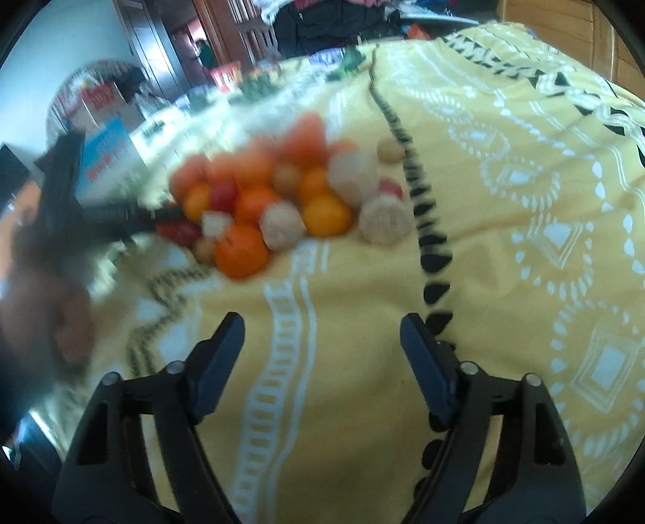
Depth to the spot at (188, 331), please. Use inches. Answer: 5.7 inches
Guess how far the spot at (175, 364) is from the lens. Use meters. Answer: 0.071 meters
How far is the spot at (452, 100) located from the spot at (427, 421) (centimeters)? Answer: 40.6 centimeters
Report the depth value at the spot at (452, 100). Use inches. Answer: 11.2 inches
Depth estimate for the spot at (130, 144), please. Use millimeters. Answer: 324 millimeters
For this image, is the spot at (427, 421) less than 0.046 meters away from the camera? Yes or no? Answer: no
